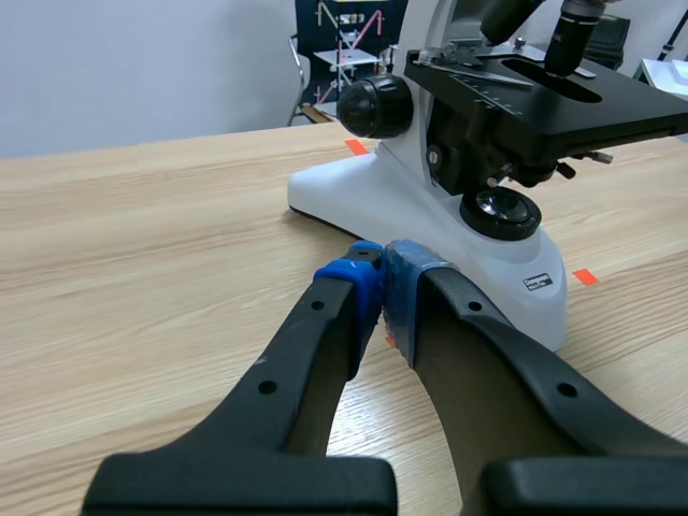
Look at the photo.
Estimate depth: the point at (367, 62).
Estimated at 1353 mm.
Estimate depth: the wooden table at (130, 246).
Estimated at 403 mm.
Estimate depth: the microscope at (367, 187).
Estimated at 403 mm.
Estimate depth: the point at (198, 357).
Estimated at 319 mm.
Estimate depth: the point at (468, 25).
Estimated at 323 mm.
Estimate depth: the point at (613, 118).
Estimated at 242 mm.
